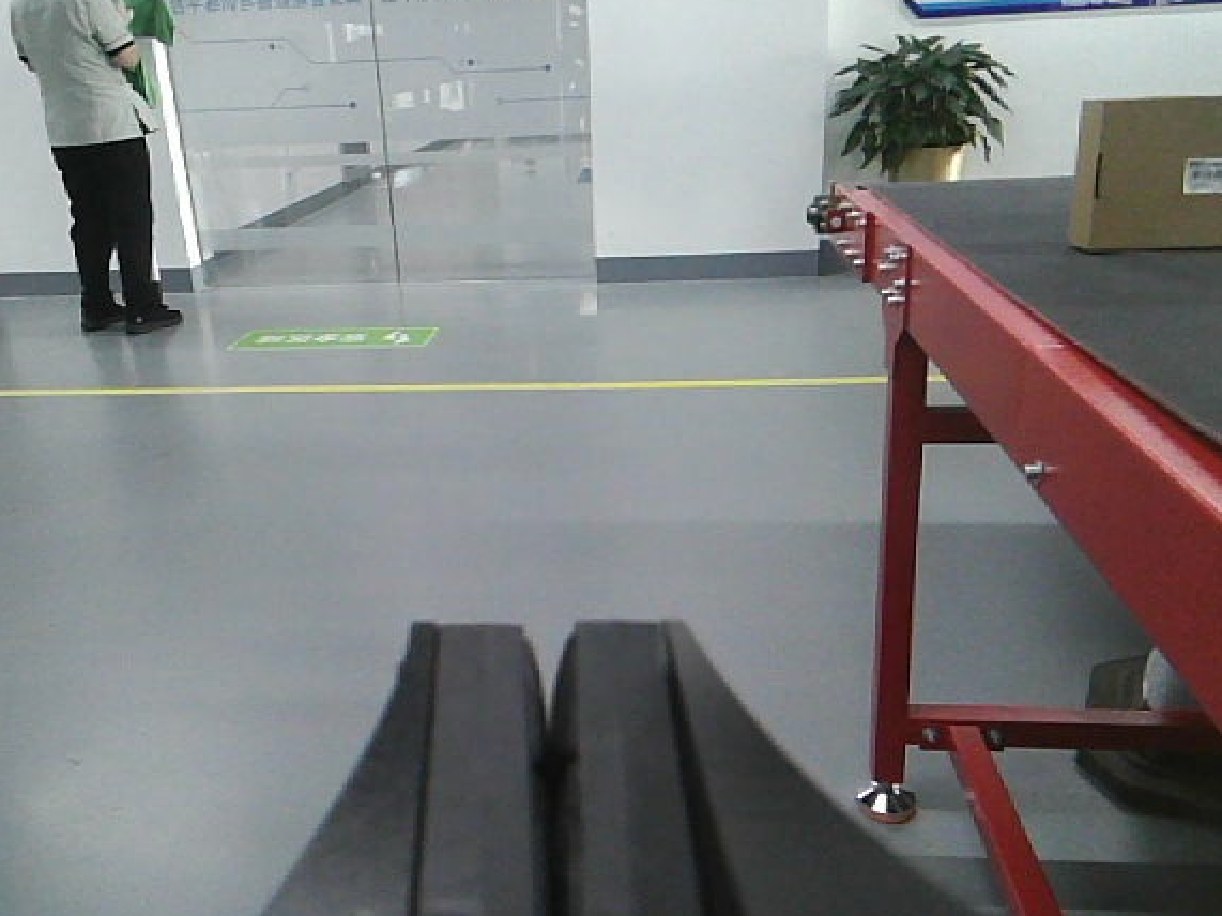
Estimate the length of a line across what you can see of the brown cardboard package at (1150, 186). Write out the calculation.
Physical span ≈ 15.3 cm
Edges: (1150, 99), (1150, 249)
Span in the image = 249 − 99 = 150 px
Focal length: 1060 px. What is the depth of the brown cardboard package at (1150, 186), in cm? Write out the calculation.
Depth = focal length × physical span ÷ span in the image = 1060 × 15.3 ÷ 150 = 108.1 cm
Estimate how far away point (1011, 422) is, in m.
0.87
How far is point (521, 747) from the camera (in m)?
0.09
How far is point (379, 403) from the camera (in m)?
3.13
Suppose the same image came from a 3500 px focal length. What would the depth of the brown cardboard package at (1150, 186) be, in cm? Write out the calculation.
Depth = focal length × physical span ÷ span in the image = 3500 × 15.3 ÷ 150 = 357.0 cm
